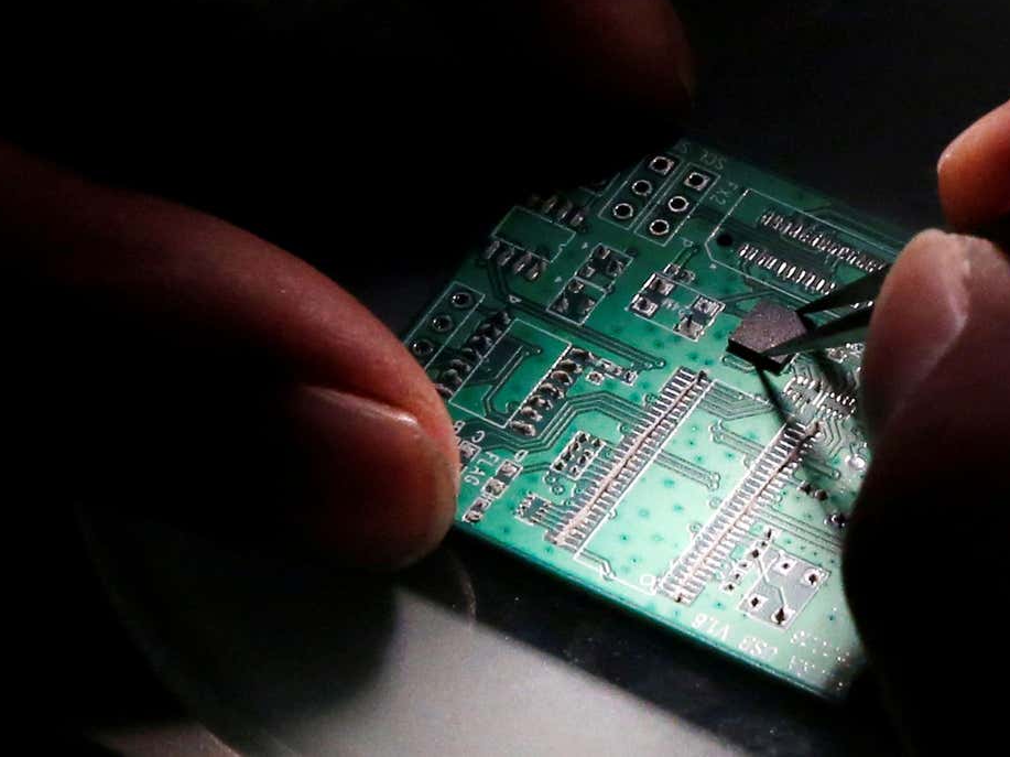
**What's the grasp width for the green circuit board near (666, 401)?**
I'd say 4.9 cm.

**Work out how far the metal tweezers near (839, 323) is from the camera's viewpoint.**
It's 22.5 cm away.

